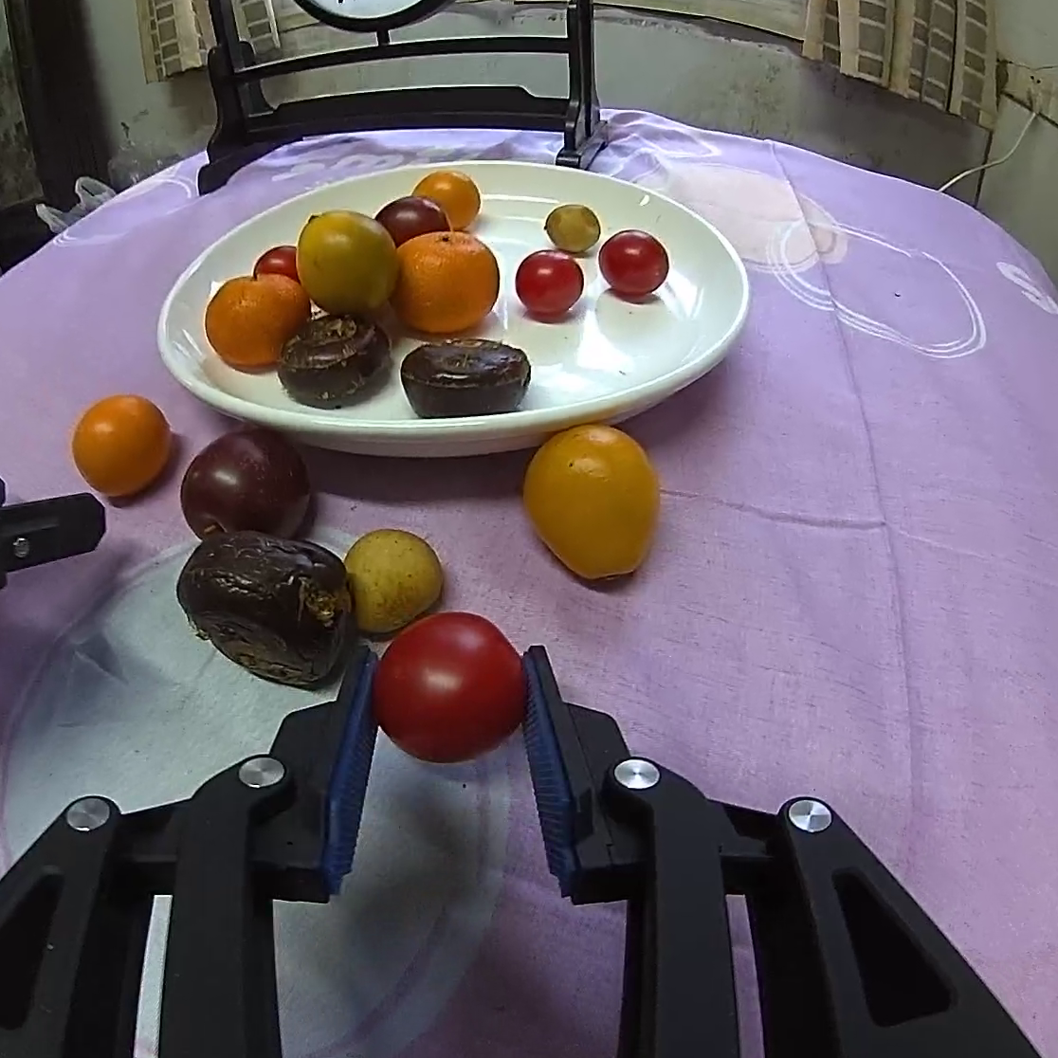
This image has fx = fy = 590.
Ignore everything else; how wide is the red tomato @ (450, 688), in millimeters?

29 millimeters.

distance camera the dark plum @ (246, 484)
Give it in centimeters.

15.8 centimeters.

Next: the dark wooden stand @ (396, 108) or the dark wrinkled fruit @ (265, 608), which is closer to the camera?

The dark wrinkled fruit.

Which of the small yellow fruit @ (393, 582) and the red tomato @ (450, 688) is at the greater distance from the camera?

The small yellow fruit.

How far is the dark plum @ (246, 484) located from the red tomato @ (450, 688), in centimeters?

8.8 centimeters.

